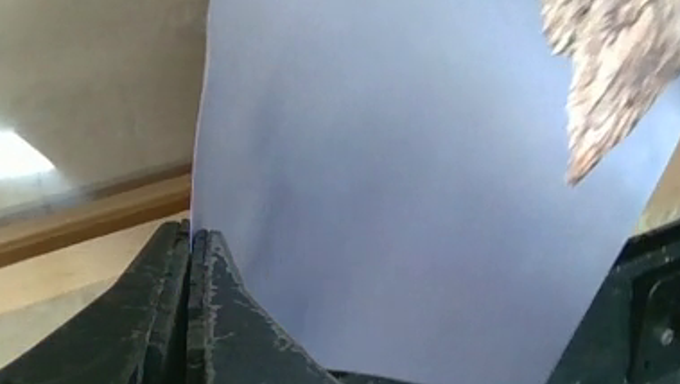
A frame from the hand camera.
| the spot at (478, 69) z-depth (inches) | 10.7 |
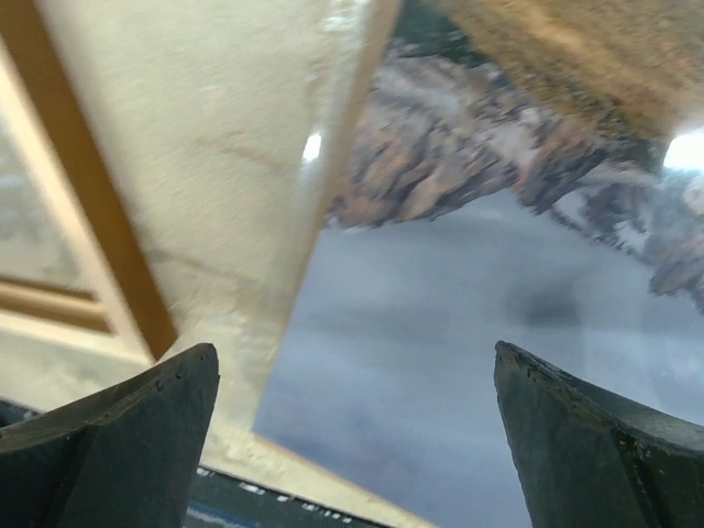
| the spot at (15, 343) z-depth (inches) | 12.3 |
